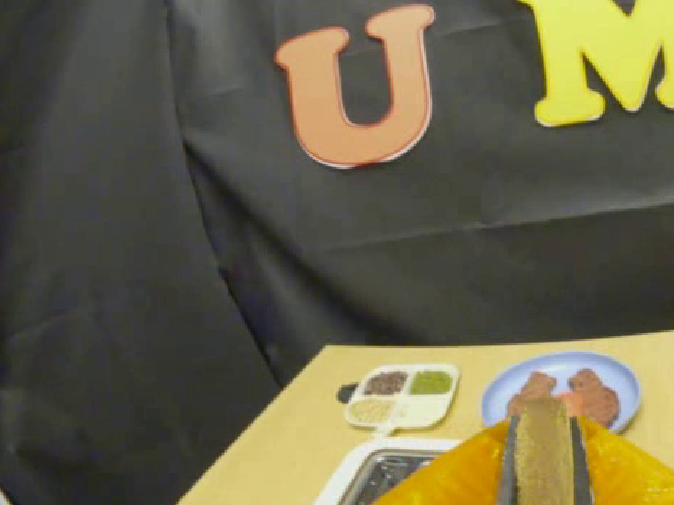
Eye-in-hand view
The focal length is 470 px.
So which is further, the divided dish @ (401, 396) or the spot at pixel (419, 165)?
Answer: That would be the spot at pixel (419, 165).
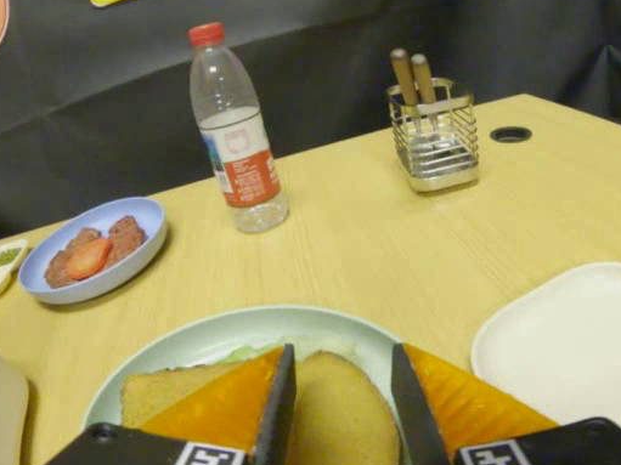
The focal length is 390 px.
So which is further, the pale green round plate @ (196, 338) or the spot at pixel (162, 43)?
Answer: That would be the spot at pixel (162, 43).
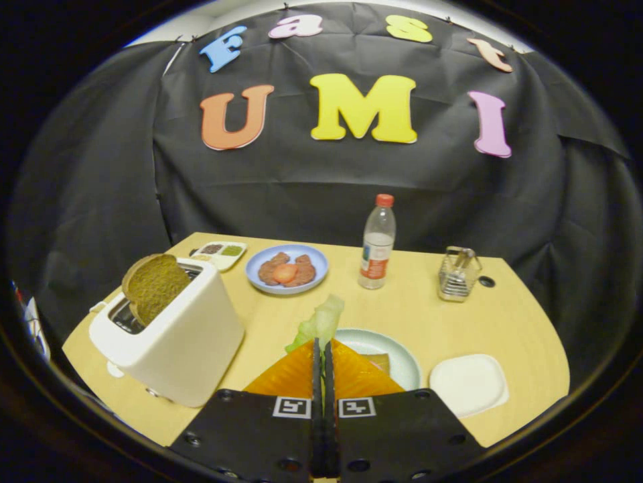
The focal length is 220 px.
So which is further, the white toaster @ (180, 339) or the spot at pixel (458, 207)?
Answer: That would be the spot at pixel (458, 207).
